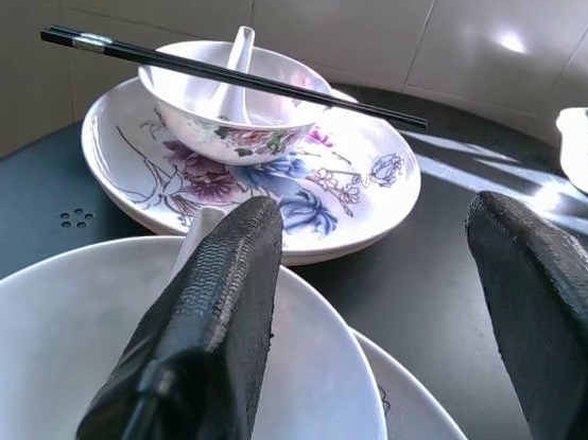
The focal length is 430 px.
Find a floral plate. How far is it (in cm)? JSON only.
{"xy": [345, 188], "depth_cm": 30.7}
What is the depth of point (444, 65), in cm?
51.1
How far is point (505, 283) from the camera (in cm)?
7.9
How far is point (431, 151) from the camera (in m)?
0.418
